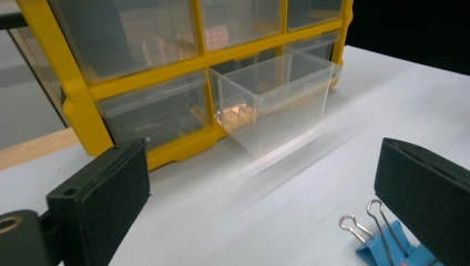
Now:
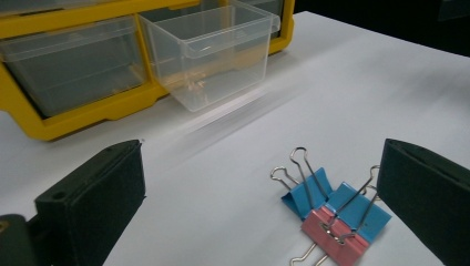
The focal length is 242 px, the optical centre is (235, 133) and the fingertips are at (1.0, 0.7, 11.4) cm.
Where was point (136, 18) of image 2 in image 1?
[207, 71]
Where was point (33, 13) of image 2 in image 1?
[129, 75]
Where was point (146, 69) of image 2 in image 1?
[210, 113]
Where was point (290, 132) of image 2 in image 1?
[353, 177]
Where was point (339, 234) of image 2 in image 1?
out of view
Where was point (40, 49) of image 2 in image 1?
[130, 104]
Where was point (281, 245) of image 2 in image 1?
out of view
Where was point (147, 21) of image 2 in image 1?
[218, 74]
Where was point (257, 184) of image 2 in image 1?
[327, 233]
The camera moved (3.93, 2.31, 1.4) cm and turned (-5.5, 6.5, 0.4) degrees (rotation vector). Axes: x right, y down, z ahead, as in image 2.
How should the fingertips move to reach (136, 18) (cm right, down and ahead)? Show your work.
In image 1: (207, 71)
Lens distortion: small
Without the rotation = (207, 71) rotated by (5.5, -6.5, -0.4) degrees = (177, 44)
Shift in x = 177 - 136 = 41 px
Pixels from centre = 177 - 235 = -58 px
Depth = (focal length · move right - pixels from centre · move ahead) / shift = (242 · 3.93 - (-58) · 1.4) / 41 = (951.06 - (-81.2)) / 41 = 1032.26 / 41 = 25.2 cm
Right of the camera ≈ -10.3 cm
Down from the camera ≈ -12.1 cm
From the fingertips = (right, down, depth) - fingertips = (-10.3, -12.1, 25.2) - (1.0, 0.7, 11.4) = (-11.3, -12.8, 13.8) cm
Is that point where the fingertips would close? no
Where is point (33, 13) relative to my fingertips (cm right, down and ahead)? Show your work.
In image 1: (129, 75)
Lens distortion: small
Without the rotation = (129, 75) rotated by (5.5, -6.5, -0.4) degrees = (90, 46)
Shift in x = 90 - 33 = 57 px
Pixels from centre = 90 - 235 = -145 px
Depth = (focal length · move right - pixels from centre · move ahead) / shift = (242 · 3.93 - (-145) · 1.4) / 57 = (951.06 - (-203)) / 57 = 1154.06 / 57 = 20.2 cm
Right of the camera ≈ -17.0 cm
Down from the camera ≈ -10.1 cm
From the fingertips = (right, down, depth) - fingertips = (-17.0, -10.1, 20.2) - (1.0, 0.7, 11.4) = (-18.0, -10.8, 8.8) cm
Is that point where the fingertips would close? no
